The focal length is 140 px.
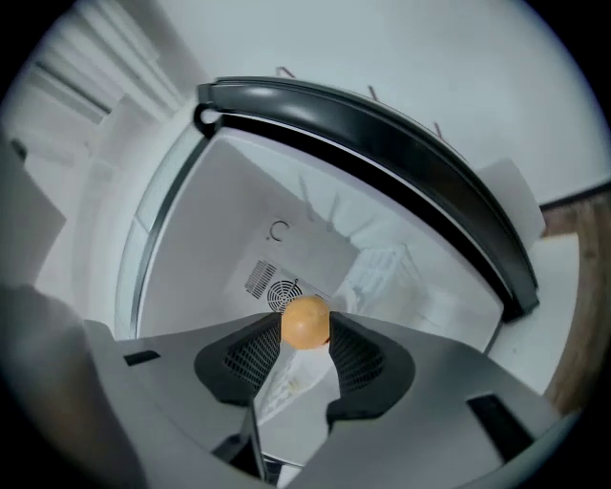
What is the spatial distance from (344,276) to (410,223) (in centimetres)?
21.3

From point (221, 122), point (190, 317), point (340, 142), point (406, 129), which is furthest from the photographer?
point (190, 317)

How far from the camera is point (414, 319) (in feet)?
0.73

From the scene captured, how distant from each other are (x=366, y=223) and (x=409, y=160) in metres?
0.09

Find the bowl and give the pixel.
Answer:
[292,382]

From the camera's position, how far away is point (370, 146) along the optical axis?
7.7cm

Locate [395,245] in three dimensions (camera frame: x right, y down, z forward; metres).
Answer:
(0.107, 0.004, 0.153)

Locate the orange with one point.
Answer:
(306,323)

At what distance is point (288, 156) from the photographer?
0.12 m

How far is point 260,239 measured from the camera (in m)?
0.32

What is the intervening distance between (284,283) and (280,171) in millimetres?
232

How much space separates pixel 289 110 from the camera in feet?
0.26

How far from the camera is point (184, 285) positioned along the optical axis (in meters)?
0.19

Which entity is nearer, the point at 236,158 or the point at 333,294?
the point at 236,158

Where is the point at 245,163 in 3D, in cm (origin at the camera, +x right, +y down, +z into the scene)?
(-7.4, -9.9, 16.1)

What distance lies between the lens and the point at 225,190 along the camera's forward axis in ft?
0.58

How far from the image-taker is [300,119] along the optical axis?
0.08 m

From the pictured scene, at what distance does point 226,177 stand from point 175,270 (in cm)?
14.6
